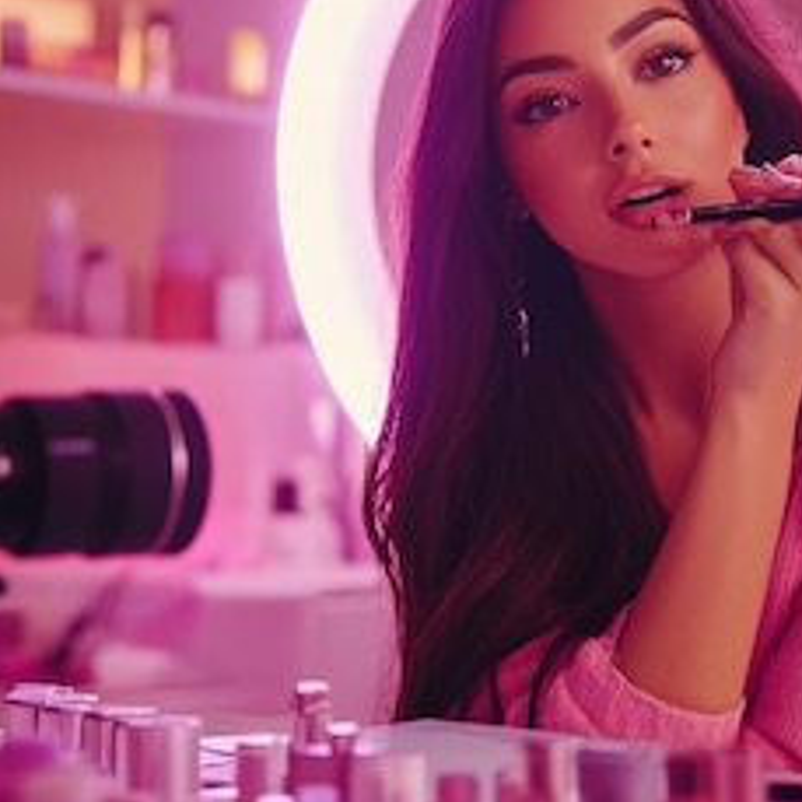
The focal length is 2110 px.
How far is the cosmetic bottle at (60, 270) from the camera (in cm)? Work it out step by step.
Opposite edges: (61, 192), (55, 330)
Actual span ≈ 15.7 cm
Apparent span = √((61 − 55)² + (330 − 192)²) = 138 px
Distance from the camera = focal length × actual span ÷ apparent span = 2110 × 15.7 ÷ 138 = 240.1 cm
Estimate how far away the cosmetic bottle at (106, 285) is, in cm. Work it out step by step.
Opposite edges: (104, 244), (104, 337)
Actual span ≈ 10.7 cm
Apparent span = 337 − 244 = 93 px
Distance from the camera = focal length × actual span ÷ apparent span = 2110 × 10.7 ÷ 93 = 242.8 cm
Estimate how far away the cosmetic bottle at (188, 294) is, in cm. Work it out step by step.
Opposite edges: (185, 233), (181, 343)
Actual span ≈ 12.8 cm
Apparent span = √((185 − 181)² + (343 − 233)²) = 110 px
Distance from the camera = focal length × actual span ÷ apparent span = 2110 × 12.8 ÷ 110 = 245.5 cm
